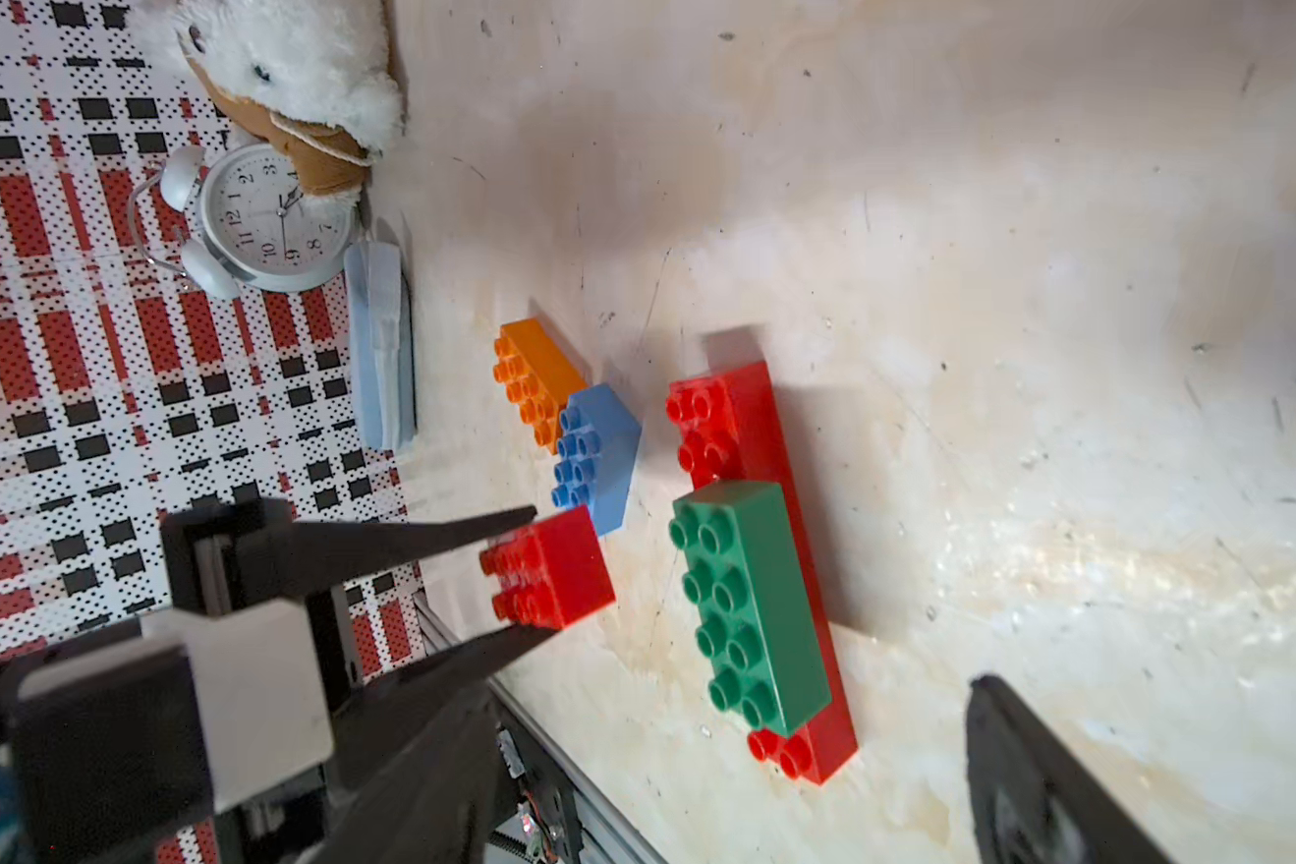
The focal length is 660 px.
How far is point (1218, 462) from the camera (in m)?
0.13
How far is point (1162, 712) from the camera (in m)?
0.14
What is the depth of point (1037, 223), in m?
0.14
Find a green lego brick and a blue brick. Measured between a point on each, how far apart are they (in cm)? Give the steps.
Green lego brick: at (744, 584), depth ≈ 18.9 cm
Blue brick: at (600, 432), depth ≈ 28.3 cm
Offset in the image plane ≈ 6.5 cm
Depth offset = 28.3 - 18.9 = 9.4 cm
Straight-line distance = √(offset in the image plane² + depth offset²) = √(6.5² + 9.4²) = 11.4 cm
